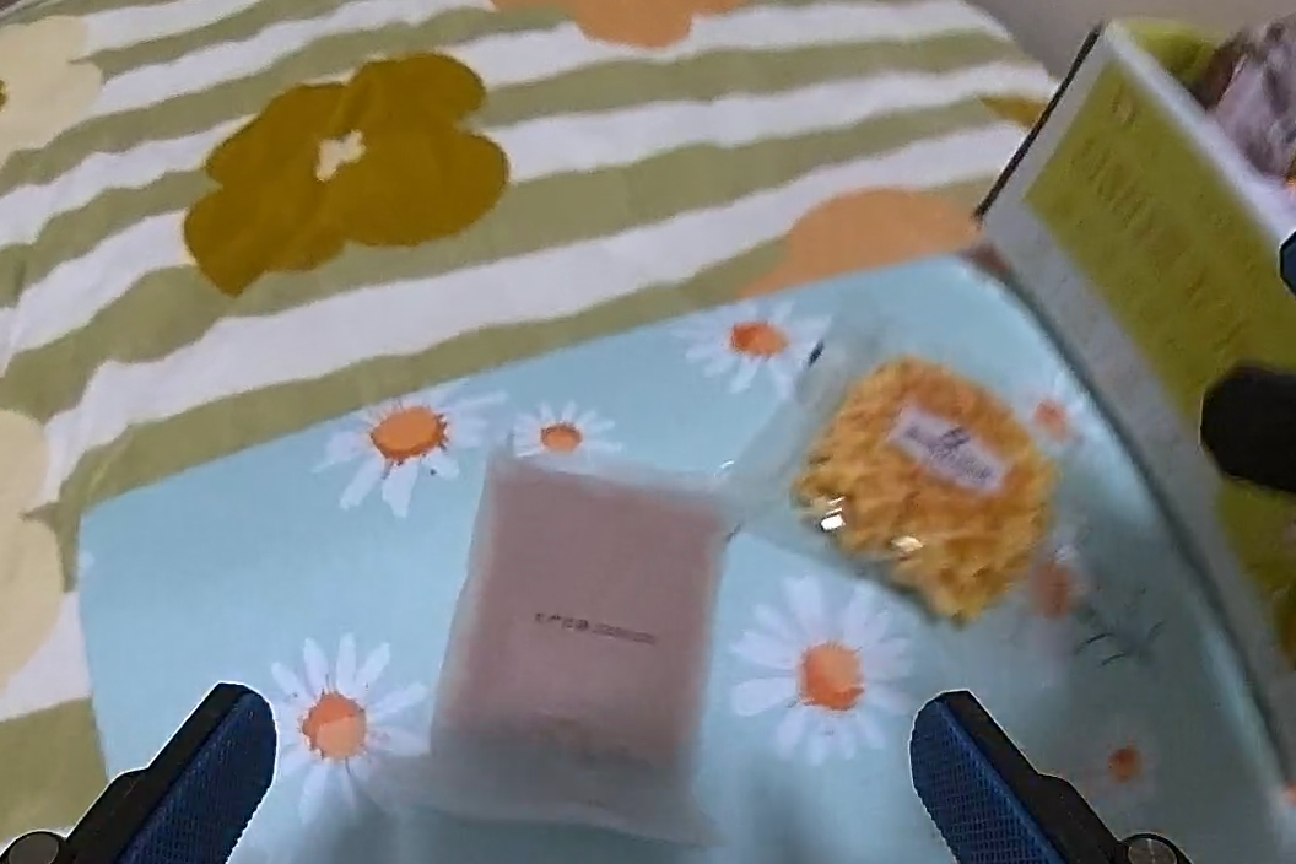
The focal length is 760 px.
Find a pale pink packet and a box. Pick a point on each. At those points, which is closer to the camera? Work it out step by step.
Pale pink packet: pixel (579, 649), depth ≈ 18.7 cm
Box: pixel (1132, 222), depth ≈ 22.7 cm
Compare the depths: 18.7 < 22.7
Closer to the camera: pale pink packet
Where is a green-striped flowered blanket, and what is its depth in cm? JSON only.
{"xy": [292, 167], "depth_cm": 53.8}
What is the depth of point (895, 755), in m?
0.21
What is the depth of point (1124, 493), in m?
0.27
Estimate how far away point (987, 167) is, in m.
0.62
